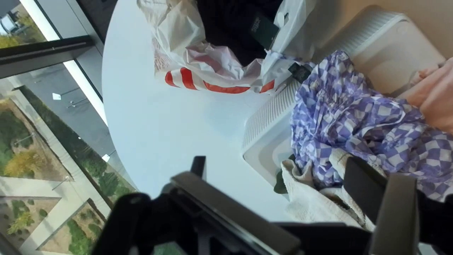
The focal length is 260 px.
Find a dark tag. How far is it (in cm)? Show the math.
Position in the image: (263, 30)
Edge pixels: (256, 39), (270, 21)
Apparent size = √((270 - 256)² + (39 - 21)²) = 23 px
True size ≈ 4.2 cm
Distance = focal length · true size / apparent size = 260 · 4.2 / 23 = 47.5 cm
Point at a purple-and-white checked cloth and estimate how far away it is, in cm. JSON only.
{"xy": [362, 122], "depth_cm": 38.8}
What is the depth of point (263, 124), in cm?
52.0
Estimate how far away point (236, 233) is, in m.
0.08
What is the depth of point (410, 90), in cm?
39.7
